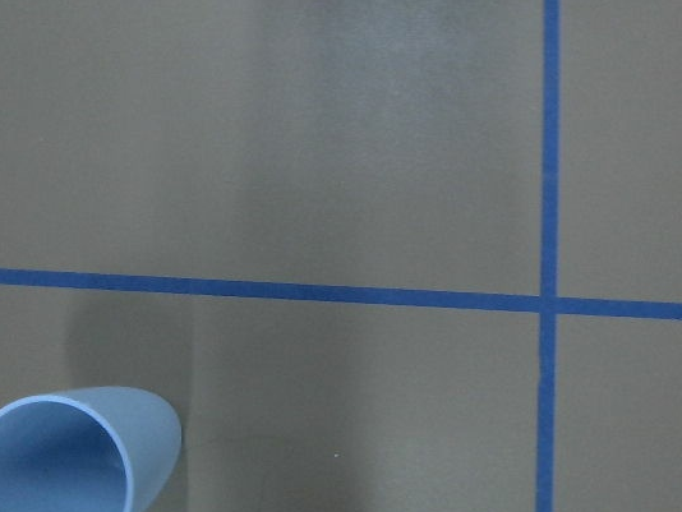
Quick sanity check: the spot at [30, 22] more than 6 inches out from the camera? Return a boolean. Answer: True
Camera-to-spot at [110, 88] range in inches? Answer: 15.2 inches.
Is the spot at [660, 354] nearer to the camera than the spot at [146, 453], or the other way round? Answer: The spot at [146, 453].
